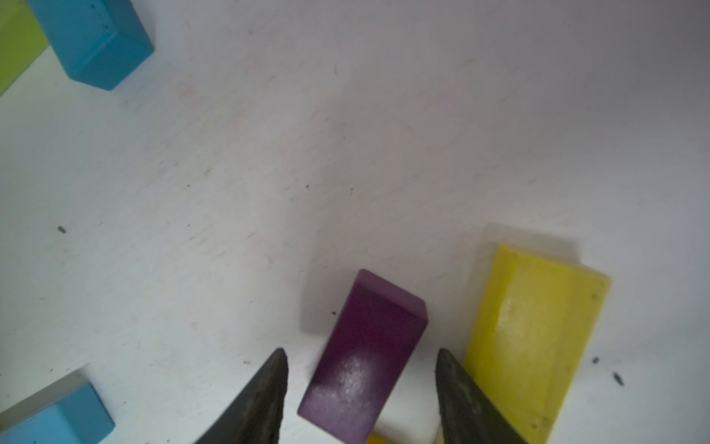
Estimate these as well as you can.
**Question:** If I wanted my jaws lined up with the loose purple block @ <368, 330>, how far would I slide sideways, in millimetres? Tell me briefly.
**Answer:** Around 4 mm right.

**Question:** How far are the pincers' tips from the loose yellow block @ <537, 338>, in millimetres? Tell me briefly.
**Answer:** That's about 61 mm.

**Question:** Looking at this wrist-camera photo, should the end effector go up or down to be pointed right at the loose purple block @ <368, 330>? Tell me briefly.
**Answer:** Shift up, then it points at the loose purple block @ <368, 330>.

